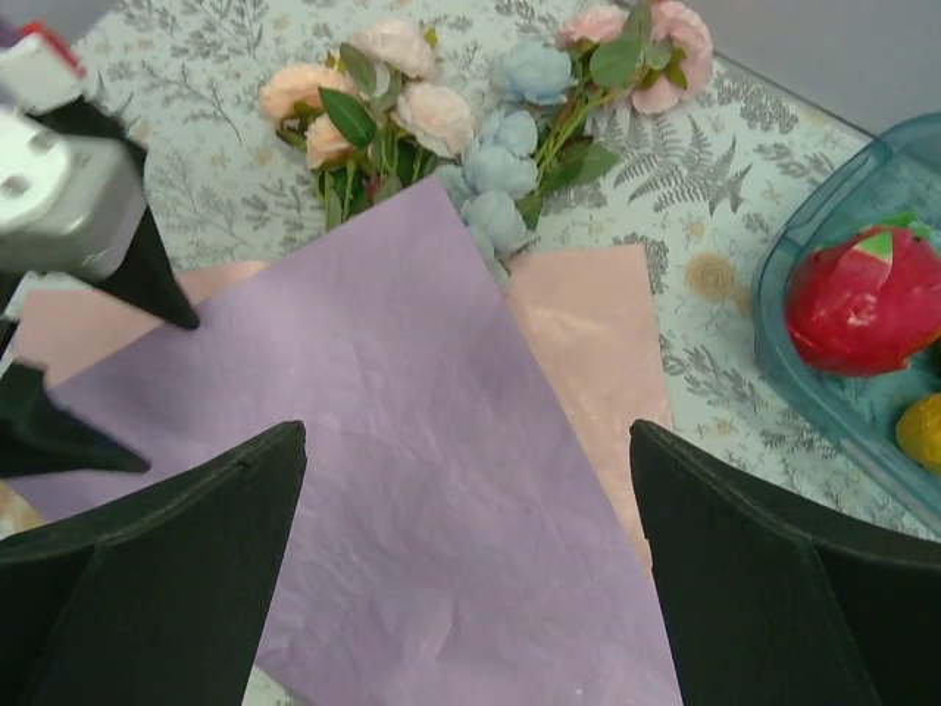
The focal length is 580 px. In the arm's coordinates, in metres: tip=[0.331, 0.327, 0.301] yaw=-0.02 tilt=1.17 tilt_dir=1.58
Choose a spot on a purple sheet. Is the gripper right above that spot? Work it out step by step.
Purple sheet: at (462, 569)
Spot straight below the gripper: (487, 494)
Gap right in the picture ~ -0.016 m
Gap up in the picture ~ -0.045 m
Picture right, in the arm's axes = (cos(yaw), sin(yaw)) = (cos(-0.02), sin(-0.02)) = (1.000, -0.020)
Picture up, in the arm's axes = (-sin(yaw), cos(yaw)) = (0.020, 1.000)
Move = gap right * picture right + gap up * picture up = -0.016 * (1.000, -0.020) + (-0.045) * (0.020, 1.000) = (-0.017, -0.045) m
Goal = tip + move = (0.331, 0.327) + (-0.017, -0.045) = (0.314, 0.282) m
Length of the move = sqrt((-0.017)**2 + (-0.045)**2) = 0.048 m
Lined up (within 0.02 m)? 0.048 >= 0.02, so no
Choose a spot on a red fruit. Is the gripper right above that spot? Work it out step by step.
Red fruit: at (863, 297)
Spot straight below the gripper: (487, 494)
Gap right in the picture ~ 0.233 m
Gap up in the picture ~ 0.117 m
Picture right, in the arm's axes = (cos(yaw), sin(yaw)) = (cos(-0.02), sin(-0.02)) = (1.000, -0.020)
Picture up, in the arm's axes = (-sin(yaw), cos(yaw)) = (0.020, 1.000)
Move = gap right * picture right + gap up * picture up = 0.233 * (1.000, -0.020) + 0.117 * (0.020, 1.000) = (0.235, 0.112) m
Goal = tip + move = (0.331, 0.327) + (0.235, 0.112) = (0.566, 0.439) m
Length of the move = sqrt(0.235**2 + 0.112**2) = 0.260 m
Lined up (within 0.02 m)? 0.260 >= 0.02, so no
